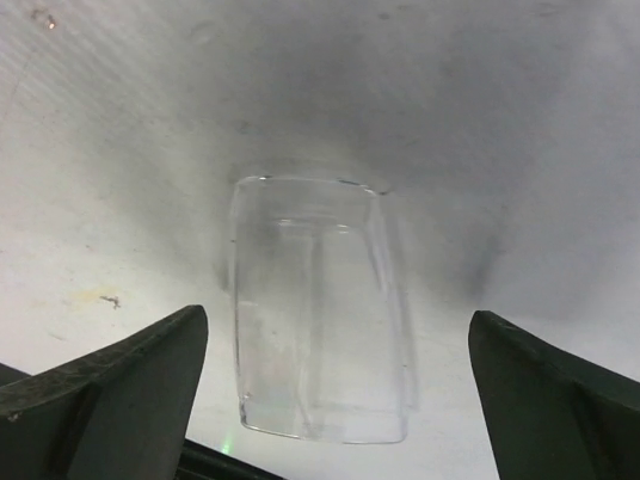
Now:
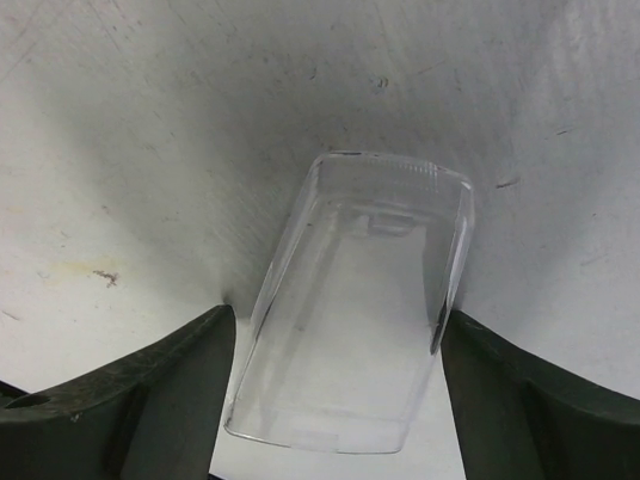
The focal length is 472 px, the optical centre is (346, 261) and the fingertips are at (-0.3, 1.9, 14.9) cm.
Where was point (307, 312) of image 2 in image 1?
[276, 314]
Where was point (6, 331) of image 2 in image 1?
[58, 349]
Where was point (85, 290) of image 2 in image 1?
[100, 312]
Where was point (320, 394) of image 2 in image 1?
[316, 388]
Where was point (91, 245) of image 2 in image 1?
[90, 276]
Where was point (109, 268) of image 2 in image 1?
[110, 293]
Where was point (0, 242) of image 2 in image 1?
[29, 281]
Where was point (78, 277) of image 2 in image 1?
[91, 302]
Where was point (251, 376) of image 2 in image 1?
[251, 374]
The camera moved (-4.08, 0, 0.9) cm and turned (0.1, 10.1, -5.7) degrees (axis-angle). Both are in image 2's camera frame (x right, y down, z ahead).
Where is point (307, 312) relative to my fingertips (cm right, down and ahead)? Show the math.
Match in image 1: (276, 314)
Lens distortion: small
With the camera's turn undone = (276, 314) rotated by (-0.1, -10.1, 5.7) degrees = (183, 305)
Shift in x = 183 - 307 = -124 px
Pixels from centre = 183 - 346 = -163 px
Depth = (focal length · move right - pixels from centre · move ahead) / shift = (472 · (-4.08) - (-163) · 0.9) / (-124) = (-1925.76 - (-146.7)) / (-124) = -1779.06 / (-124) = 14.3 cm
Right of the camera = (x - centre x) · depth / focal length = (307 - 346) · 14.3 / 472 = -1.2 cm
Down from the camera = (y - centre y) · depth / focal length = (312 - 261) · 14.3 / 472 = 1.5 cm
From the fingertips = (right, down, depth) - fingertips = (-1.2, 1.5, 14.3) - (-0.3, 1.9, 14.9) = (-0.9, -0.4, -0.6) cm
Is that point where the fingertips would close? yes
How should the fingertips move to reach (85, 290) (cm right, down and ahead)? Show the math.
Match in image 1: (100, 312)
Lens distortion: small
With the camera's turn undone = (100, 312) rotated by (-0.1, -10.1, 5.7) degrees = (-22, 287)
Shift in x = -22 - 85 = -107 px
Pixels from centre = -22 - 346 = -368 px
Depth = (focal length · move right - pixels from centre · move ahead) / shift = (472 · (-4.08) - (-368) · 0.9) / (-107) = (-1925.76 - (-331.2)) / (-107) = -1594.56 / (-107) = 14.9 cm
Right of the camera = (x - centre x) · depth / focal length = (85 - 346) · 14.9 / 472 = -8.2 cm
Down from the camera = (y - centre y) · depth / focal length = (290 - 261) · 14.9 / 472 = 0.9 cm
From the fingertips = (right, down, depth) - fingertips = (-8.2, 0.9, 14.9) - (-0.3, 1.9, 14.9) = (-7.9, -1.0, 0.0) cm
Is that point where the fingertips would close? no
